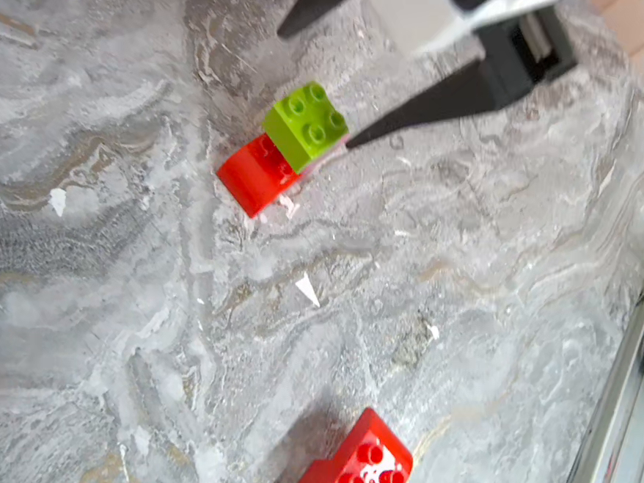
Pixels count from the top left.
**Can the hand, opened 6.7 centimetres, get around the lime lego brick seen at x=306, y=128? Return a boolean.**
true

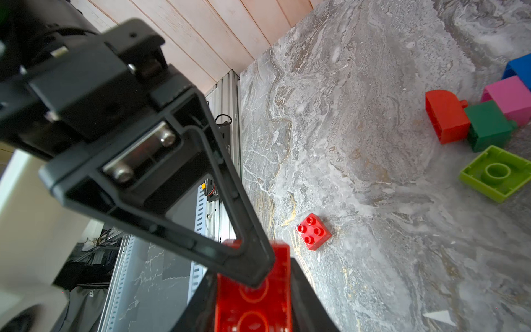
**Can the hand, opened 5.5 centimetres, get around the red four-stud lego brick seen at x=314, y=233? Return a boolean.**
true

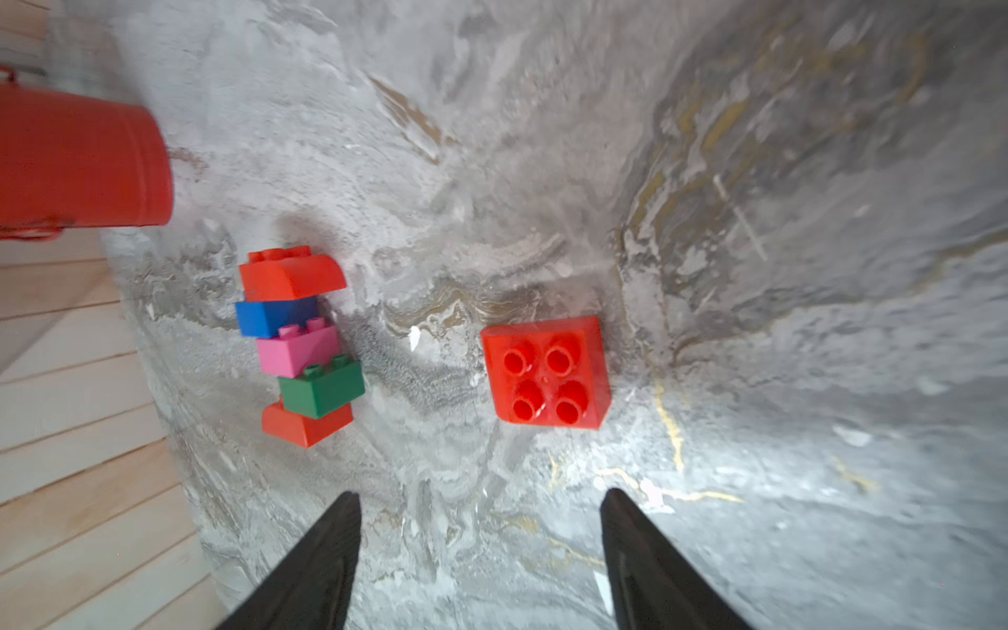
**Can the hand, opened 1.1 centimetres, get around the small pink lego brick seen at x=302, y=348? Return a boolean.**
false

